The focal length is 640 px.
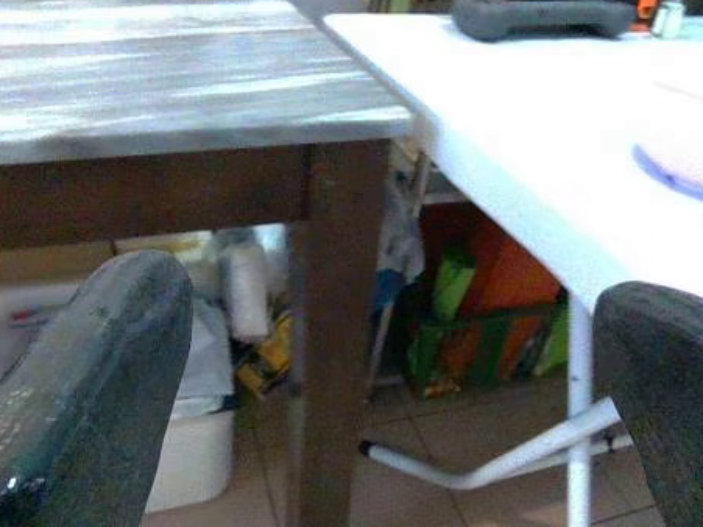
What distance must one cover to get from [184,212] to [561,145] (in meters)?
0.26

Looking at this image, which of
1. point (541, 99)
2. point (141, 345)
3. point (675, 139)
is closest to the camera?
point (141, 345)

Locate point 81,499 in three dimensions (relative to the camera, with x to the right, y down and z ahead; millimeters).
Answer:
(-27, 24, 64)

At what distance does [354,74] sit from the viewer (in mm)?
508

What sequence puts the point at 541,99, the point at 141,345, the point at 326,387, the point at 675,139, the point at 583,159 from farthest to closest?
the point at 326,387 > the point at 541,99 > the point at 583,159 > the point at 675,139 > the point at 141,345

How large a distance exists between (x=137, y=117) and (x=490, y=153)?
0.749ft

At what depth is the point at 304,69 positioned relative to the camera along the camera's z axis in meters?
0.51

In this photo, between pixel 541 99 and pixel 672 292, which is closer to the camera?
pixel 672 292

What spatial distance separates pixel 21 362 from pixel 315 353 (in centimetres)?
49.3

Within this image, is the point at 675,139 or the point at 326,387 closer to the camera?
the point at 675,139

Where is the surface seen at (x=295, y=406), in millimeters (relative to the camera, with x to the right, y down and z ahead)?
(-54, 140, 621)

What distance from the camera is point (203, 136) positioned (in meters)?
0.40

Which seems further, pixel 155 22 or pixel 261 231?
pixel 261 231

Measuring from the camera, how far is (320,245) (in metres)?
0.48

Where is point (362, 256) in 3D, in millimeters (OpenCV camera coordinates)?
(10, -6, 504)

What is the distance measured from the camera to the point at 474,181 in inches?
15.96

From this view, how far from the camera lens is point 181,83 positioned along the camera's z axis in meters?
0.46

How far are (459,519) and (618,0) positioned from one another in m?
0.75

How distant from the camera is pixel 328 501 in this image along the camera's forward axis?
711 millimetres

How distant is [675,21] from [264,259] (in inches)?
24.57

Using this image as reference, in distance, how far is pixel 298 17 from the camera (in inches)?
25.51

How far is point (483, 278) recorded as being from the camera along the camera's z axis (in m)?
1.01

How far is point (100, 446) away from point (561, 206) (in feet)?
1.06
